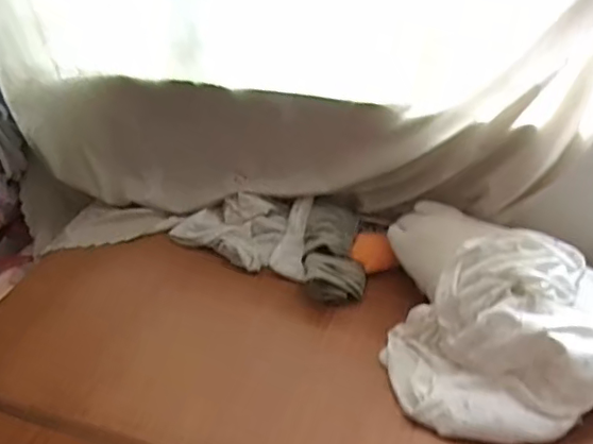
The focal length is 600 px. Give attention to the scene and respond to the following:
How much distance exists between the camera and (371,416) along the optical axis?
103.3 centimetres

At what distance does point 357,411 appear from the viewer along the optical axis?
104.6cm

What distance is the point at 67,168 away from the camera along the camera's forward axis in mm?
1576

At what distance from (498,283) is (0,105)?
1.288 m

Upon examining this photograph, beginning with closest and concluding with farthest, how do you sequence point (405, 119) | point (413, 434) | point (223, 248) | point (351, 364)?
point (413, 434), point (351, 364), point (405, 119), point (223, 248)

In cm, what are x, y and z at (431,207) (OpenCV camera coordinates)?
(29.6, -3.1, 131.2)

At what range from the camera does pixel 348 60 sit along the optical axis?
51.50 inches

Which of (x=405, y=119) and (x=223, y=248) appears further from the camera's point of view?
(x=223, y=248)

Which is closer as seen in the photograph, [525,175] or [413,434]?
[413,434]

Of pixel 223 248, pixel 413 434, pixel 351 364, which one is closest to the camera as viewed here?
pixel 413 434

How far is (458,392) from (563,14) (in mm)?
681

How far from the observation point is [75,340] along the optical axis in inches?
47.70

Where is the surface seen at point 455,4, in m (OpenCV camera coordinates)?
(0.307, -0.420, 1.162)

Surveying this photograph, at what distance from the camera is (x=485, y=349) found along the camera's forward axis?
104.3 centimetres

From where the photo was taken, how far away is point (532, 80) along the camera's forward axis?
1.128 metres

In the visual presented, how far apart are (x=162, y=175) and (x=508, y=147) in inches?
33.51

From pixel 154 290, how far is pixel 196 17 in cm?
61.8

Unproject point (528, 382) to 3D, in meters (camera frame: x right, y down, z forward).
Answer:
(0.389, 0.270, 1.008)

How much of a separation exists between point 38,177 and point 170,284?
23.37 inches

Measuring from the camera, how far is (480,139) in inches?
47.93

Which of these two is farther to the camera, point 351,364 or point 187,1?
point 187,1

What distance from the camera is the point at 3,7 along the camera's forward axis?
1.430m

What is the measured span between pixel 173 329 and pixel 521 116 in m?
0.815
